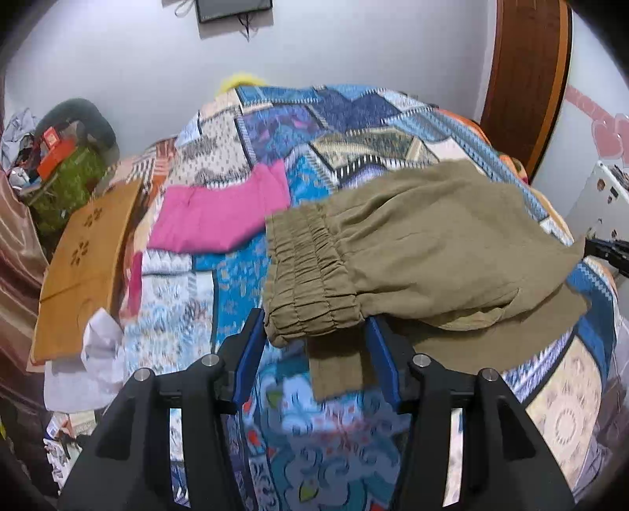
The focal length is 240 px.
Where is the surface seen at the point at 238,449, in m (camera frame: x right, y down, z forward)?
(-0.068, 0.174, 0.153)

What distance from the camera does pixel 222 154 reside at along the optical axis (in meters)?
0.504

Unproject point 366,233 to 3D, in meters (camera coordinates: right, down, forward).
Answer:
(0.035, -0.014, 0.165)

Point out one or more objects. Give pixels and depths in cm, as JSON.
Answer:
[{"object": "elastic waistband", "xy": [310, 274], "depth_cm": 14.7}]

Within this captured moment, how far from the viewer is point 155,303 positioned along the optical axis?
26.8 centimetres

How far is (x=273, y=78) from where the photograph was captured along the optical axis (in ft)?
3.844

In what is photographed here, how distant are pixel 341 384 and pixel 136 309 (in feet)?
0.959

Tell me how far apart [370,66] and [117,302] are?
5.968 ft

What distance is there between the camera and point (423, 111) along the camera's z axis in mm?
509

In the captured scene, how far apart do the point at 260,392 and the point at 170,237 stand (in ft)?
0.937

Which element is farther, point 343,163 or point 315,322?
point 343,163

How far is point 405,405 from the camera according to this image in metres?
0.064

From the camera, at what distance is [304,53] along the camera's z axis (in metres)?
1.094

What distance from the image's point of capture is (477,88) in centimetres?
152.6

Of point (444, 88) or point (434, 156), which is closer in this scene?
point (434, 156)

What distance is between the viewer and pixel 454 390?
63 millimetres

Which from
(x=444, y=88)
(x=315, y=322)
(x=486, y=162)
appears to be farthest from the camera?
(x=444, y=88)

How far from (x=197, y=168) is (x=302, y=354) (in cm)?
48.0
